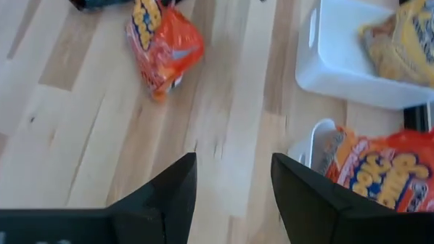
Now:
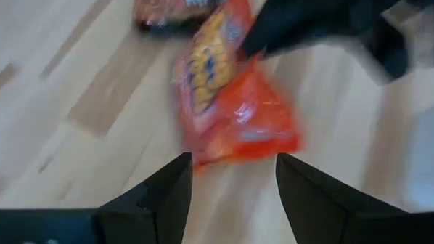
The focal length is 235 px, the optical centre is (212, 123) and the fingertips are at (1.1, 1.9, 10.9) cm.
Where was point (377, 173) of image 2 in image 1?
[275, 76]
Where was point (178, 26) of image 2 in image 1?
out of view
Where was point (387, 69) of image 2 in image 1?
out of view
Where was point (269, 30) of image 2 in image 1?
out of view
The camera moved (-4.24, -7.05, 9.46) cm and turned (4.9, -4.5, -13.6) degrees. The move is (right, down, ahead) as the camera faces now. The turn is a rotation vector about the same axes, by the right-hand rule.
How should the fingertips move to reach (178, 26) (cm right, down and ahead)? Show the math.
In image 1: out of view, so can't triangulate
Depth by eye ≈ 26.7 cm
Right of the camera = (x - centre x) × depth / focal length = (178 - 212) × 26.7 / 235 = -3.9 cm
Down from the camera = (y - centre y) × depth / focal length = (26 - 123) × 26.7 / 235 = -11.0 cm
From the fingertips = (right, down, depth) - fingertips = (-3.9, -11.0, 26.7) - (1.1, 1.9, 10.9) = (-5.0, -12.9, 15.8) cm
If I closed now, would that point be between the fingertips? no
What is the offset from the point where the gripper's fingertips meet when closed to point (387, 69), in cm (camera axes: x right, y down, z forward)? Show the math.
In image 1: out of view, so can't triangulate
Depth by eye ≈ 17.9 cm
Right of the camera ≈ 13.5 cm
Down from the camera ≈ -4.1 cm
From the fingertips = (right, down, depth) - fingertips = (13.5, -4.1, 17.9) - (1.1, 1.9, 10.9) = (12.4, -6.0, 7.0) cm
If I closed now, would that point be between the fingertips? no
